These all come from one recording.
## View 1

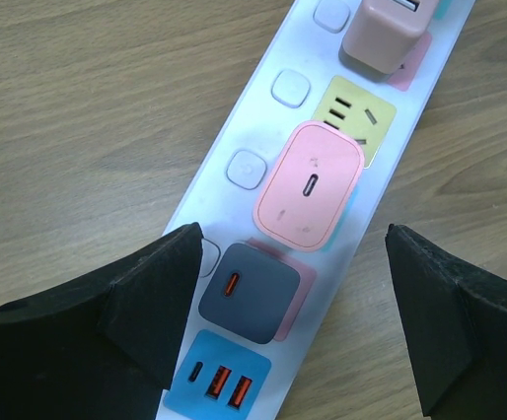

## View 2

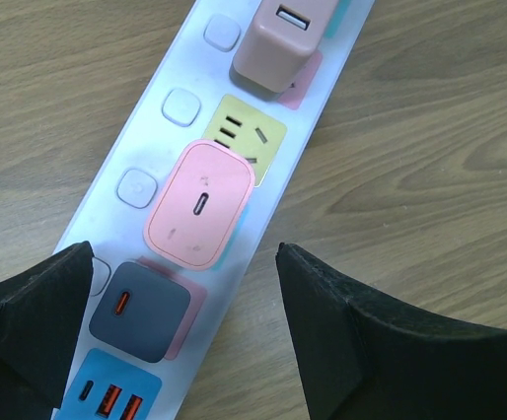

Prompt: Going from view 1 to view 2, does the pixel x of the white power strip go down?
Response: Yes.

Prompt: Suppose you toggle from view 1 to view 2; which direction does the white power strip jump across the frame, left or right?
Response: Left.

